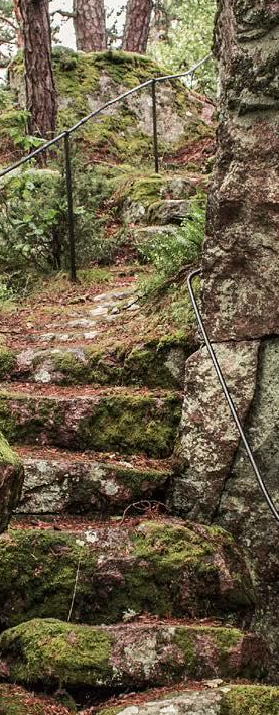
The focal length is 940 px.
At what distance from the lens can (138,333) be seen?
6.11m

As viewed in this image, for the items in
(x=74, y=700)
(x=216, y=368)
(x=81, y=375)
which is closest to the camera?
(x=74, y=700)

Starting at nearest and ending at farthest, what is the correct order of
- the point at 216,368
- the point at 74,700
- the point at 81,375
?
the point at 74,700
the point at 216,368
the point at 81,375

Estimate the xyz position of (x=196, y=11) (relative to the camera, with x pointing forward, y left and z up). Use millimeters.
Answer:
(21101, -1301, 7827)

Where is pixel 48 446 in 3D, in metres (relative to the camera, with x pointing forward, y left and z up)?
(5.45, 0.52, -0.51)

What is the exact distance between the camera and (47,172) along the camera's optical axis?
8.29 m

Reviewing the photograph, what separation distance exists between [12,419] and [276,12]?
2.71 m

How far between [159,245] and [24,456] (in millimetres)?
1974

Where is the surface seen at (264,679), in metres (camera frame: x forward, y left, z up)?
(4.37, -0.57, -1.46)

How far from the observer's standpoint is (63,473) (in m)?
5.09

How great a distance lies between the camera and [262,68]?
516 centimetres

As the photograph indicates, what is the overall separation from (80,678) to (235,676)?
70 cm

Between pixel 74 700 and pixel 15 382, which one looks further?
pixel 15 382

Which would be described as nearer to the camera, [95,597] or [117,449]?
[95,597]

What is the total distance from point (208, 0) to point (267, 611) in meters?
18.1

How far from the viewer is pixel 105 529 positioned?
4.84 meters

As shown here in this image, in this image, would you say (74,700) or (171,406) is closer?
(74,700)

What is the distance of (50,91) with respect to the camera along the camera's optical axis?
9.62 metres

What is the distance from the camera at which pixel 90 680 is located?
4086 millimetres

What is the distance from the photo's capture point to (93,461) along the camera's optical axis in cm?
520

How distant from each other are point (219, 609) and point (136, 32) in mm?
10730

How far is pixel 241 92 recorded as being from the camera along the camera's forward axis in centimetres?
521

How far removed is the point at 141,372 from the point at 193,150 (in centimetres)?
569
